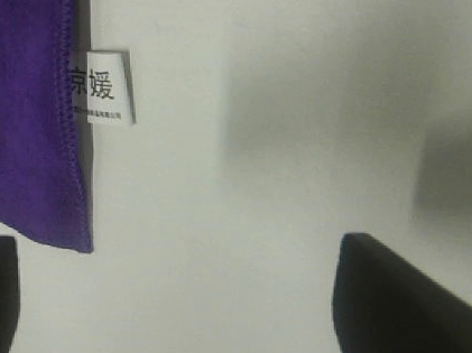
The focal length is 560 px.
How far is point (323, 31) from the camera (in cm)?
14.4
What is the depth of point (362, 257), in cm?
10.5
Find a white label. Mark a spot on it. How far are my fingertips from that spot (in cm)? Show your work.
Where the fingertips would meet: at (177, 276), depth: about 12.0 cm
White label: at (100, 89), depth: about 18.5 cm
Forward = object depth - fingertip depth = 18.5 - 12.0 = 6.5 cm
Right of the fingertips: about -2.5 cm
Down from the fingertips: about -4.5 cm
Distance = sqrt(forward^2 + right^2 + down^2) = sqrt(6.5^2 + (-2.5)^2 + (-4.5)^2) = 8.3 cm
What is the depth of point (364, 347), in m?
0.106
